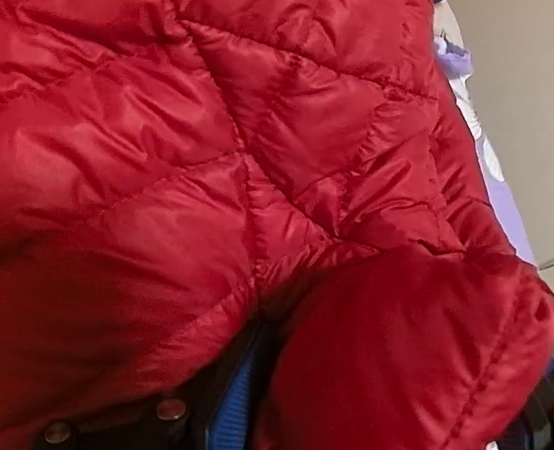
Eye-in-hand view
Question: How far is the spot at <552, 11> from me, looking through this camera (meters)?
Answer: 0.756

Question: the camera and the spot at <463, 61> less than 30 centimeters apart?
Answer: No

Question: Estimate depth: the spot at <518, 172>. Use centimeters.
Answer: 85.8

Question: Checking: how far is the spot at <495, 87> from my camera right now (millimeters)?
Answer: 896

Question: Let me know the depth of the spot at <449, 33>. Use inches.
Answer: 21.8

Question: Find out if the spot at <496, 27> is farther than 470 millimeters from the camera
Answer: Yes

